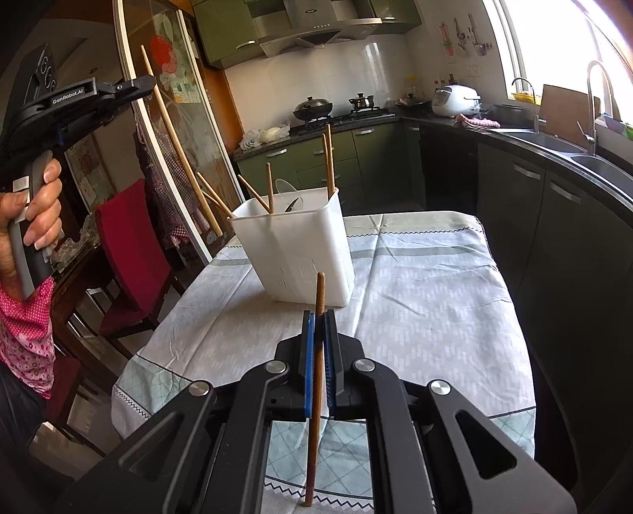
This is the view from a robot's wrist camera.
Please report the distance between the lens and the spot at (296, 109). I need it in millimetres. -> It's 1652 mm away.
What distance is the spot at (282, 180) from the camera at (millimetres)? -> It's roughly 1754 mm from the lens.
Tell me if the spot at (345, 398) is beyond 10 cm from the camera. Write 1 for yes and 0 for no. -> 0
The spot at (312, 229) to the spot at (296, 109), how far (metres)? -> I get 1.810 m.
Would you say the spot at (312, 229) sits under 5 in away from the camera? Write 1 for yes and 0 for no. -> 0
